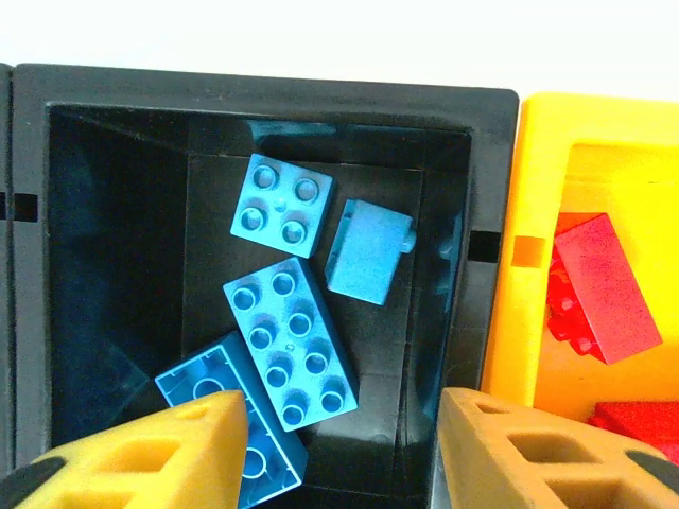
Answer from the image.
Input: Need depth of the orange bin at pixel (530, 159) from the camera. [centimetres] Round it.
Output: 9
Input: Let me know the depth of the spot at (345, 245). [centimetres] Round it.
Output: 15
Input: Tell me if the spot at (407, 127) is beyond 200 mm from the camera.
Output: no
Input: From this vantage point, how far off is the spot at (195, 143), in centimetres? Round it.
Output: 15
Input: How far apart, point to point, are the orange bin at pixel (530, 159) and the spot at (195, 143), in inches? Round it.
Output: 4
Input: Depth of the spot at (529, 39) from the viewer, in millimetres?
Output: 161
